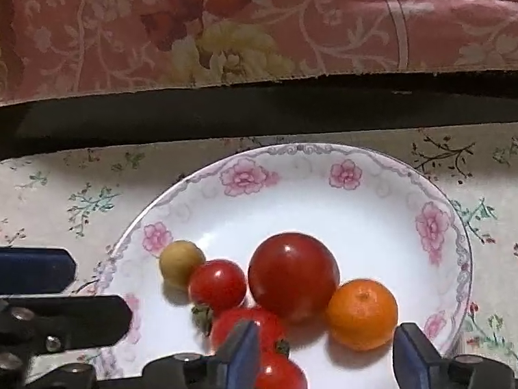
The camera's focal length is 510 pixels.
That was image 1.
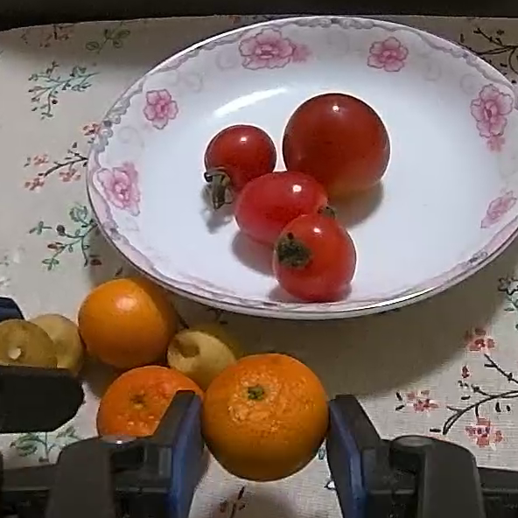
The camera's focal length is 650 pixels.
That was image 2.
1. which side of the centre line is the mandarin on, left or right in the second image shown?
left
